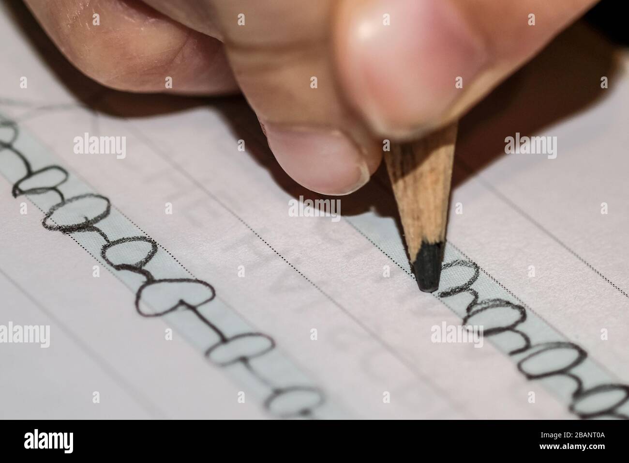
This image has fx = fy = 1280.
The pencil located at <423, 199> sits 12.5 cm from the camera.
